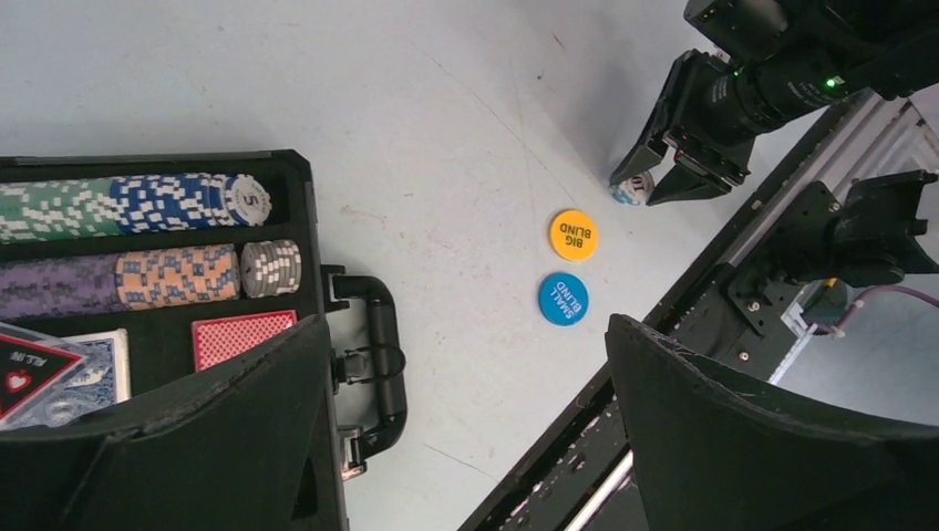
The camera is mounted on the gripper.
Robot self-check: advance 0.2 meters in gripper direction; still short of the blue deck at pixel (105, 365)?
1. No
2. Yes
1

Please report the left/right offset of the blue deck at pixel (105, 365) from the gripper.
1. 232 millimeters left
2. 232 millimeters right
1

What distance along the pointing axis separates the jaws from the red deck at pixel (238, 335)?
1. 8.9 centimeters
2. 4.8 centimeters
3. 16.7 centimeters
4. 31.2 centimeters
1

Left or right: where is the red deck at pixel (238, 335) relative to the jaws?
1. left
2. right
1

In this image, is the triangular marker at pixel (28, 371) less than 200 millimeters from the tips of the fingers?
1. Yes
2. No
2

